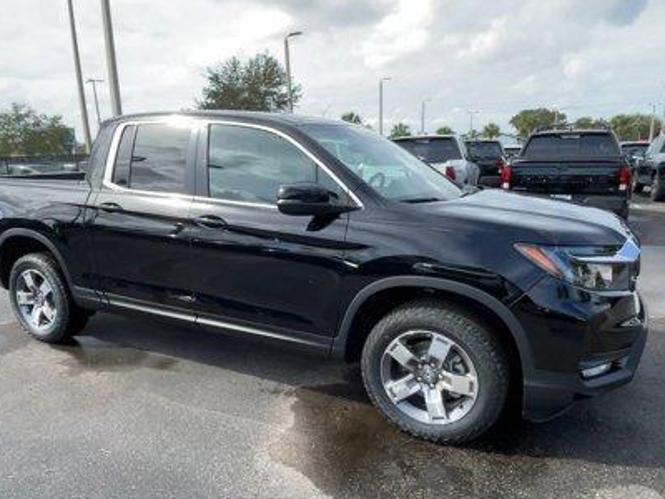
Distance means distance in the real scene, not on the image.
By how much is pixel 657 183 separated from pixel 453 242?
14.7 metres

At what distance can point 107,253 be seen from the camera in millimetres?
4401

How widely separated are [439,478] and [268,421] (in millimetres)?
1117

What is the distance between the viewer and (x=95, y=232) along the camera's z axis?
14.5 ft

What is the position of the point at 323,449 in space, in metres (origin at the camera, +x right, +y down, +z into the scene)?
(-0.05, 1.11, 3.32)

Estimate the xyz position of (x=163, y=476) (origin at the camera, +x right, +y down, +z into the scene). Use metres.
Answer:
(-0.86, 1.16, 3.04)

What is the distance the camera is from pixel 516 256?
312 centimetres

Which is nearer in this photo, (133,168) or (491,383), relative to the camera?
(491,383)

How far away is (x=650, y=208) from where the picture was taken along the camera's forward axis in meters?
14.5

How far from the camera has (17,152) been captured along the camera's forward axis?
63275mm

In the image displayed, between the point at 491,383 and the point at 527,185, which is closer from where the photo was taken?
the point at 491,383

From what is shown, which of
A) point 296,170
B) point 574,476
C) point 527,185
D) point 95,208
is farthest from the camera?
point 527,185

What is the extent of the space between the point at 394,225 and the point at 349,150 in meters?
0.82

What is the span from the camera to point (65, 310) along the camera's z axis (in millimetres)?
4805

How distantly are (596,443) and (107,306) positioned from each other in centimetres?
344

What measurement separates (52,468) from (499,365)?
2.41m

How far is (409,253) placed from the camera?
10.8ft

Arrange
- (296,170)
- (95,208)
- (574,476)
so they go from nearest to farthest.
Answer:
(574,476), (296,170), (95,208)

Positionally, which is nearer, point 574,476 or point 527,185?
point 574,476

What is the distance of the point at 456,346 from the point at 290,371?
1553mm

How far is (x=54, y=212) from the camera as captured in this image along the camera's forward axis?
464 centimetres

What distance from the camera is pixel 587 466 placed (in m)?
3.15

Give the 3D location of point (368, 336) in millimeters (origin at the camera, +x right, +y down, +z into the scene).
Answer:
(211, 521, 3606)
